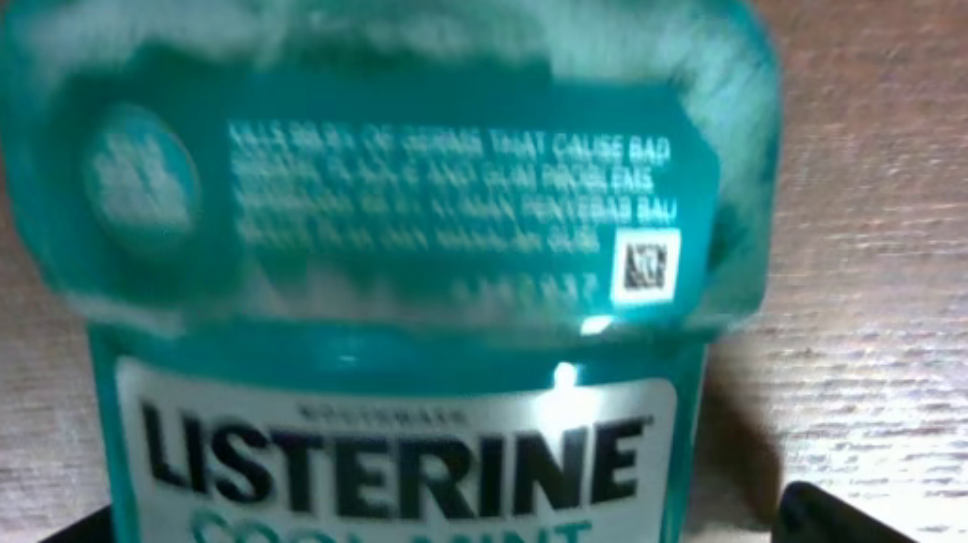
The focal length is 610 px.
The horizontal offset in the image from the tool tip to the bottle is 0.7 cm left.
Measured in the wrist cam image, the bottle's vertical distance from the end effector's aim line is 5.8 cm up.
